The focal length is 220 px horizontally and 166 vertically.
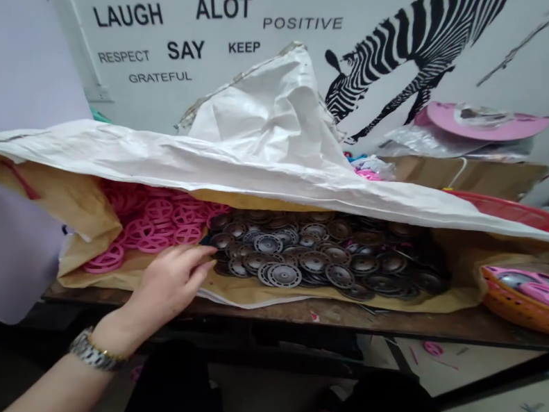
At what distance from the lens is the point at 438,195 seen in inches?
13.96

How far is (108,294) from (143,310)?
20.2cm

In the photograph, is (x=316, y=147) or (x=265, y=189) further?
(x=316, y=147)

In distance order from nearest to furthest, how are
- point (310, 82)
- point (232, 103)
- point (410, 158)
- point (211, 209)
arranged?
point (211, 209)
point (310, 82)
point (232, 103)
point (410, 158)

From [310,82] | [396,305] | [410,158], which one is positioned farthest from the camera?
[410,158]

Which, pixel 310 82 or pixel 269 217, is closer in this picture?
pixel 269 217

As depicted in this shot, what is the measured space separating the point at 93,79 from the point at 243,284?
5.054 feet

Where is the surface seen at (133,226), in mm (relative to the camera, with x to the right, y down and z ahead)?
(-332, 60, 470)

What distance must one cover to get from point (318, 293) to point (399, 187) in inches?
9.33

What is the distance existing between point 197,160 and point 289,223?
276 mm

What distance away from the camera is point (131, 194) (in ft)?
1.713

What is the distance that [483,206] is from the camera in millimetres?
790

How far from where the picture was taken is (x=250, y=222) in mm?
501

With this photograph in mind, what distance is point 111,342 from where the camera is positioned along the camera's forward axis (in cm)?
16.3

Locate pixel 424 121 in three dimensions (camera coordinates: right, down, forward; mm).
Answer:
(682, -513, 1226)

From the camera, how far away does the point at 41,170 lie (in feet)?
0.884

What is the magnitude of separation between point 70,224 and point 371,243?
54.0 centimetres

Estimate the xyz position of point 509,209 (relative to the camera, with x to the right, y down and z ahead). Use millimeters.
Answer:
(621, 20, 706)

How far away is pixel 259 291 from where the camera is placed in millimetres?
344

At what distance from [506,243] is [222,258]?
473 mm

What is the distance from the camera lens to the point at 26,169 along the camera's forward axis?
0.830ft

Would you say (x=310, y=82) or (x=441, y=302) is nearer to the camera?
(x=441, y=302)

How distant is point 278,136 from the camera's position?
2.045ft
